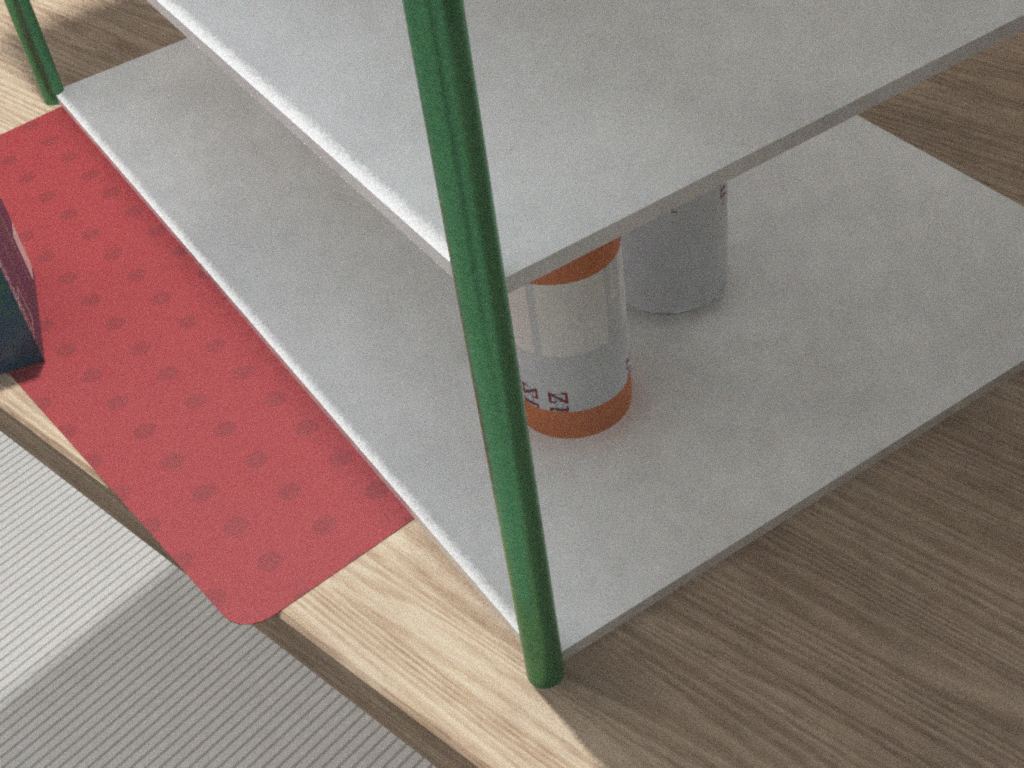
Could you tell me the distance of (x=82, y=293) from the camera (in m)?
0.66

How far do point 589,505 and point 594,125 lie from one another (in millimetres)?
167

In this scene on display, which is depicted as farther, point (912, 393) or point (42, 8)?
point (42, 8)

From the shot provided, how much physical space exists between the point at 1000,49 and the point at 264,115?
1.317 ft

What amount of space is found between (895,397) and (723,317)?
84mm

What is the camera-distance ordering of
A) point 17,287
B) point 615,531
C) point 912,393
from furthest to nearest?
point 17,287, point 912,393, point 615,531

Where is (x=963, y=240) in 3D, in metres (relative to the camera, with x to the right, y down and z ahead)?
(0.201, -0.064, 0.604)

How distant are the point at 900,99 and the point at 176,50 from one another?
425 mm

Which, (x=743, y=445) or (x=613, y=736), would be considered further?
(x=743, y=445)

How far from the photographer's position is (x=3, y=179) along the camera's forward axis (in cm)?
74.5

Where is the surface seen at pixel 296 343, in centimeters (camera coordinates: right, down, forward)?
(-9.6, -1.8, 60.5)

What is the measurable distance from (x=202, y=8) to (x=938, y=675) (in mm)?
346

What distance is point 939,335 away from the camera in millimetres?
561

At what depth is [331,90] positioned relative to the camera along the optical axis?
436 millimetres

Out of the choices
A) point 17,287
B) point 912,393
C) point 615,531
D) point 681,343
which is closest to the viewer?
point 615,531

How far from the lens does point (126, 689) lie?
1622 millimetres

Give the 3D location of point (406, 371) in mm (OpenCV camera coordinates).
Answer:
(-45, -5, 583)

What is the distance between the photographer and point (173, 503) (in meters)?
0.55

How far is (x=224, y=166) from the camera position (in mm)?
719

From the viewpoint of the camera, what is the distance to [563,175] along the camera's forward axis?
1.268 ft

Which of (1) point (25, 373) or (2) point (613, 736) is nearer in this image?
(2) point (613, 736)

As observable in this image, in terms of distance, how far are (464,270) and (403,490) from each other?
0.677ft

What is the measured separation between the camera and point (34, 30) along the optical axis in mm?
769
